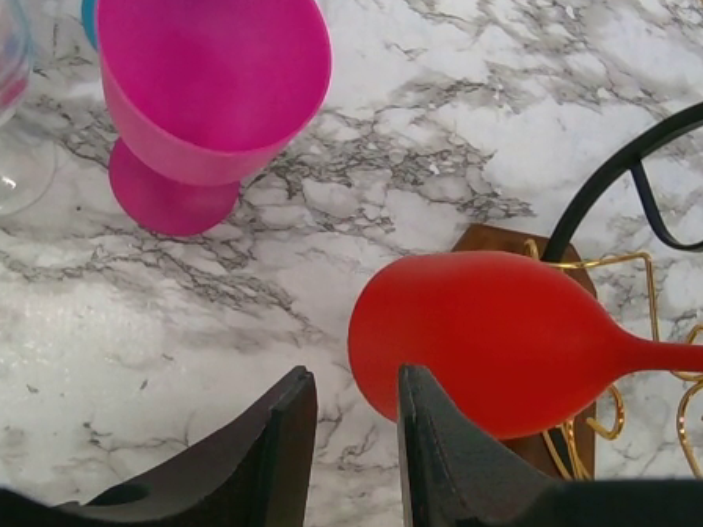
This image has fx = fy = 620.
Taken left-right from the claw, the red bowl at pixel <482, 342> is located 47 millimetres to the right.
